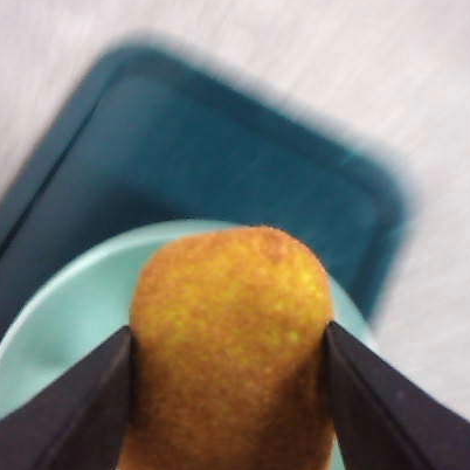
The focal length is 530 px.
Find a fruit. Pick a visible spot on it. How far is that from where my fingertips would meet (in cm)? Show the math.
Where the fingertips would meet: at (235, 339), depth ≈ 12.3 cm
Fruit: at (230, 305), depth ≈ 11.3 cm
Ahead = object depth - fingertip depth = 11.3 - 12.3 = -1.0 cm
Right of the fingertips ≈ -0.1 cm
Down from the fingertips ≈ -1.0 cm
Distance = sqrt(ahead^2 + right^2 + down^2) = sqrt((-1.0)^2 + (-0.1)^2 + (-1.0)^2) = 1.4 cm
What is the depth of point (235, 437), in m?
0.108
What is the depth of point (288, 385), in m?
0.109
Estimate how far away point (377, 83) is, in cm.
28.3
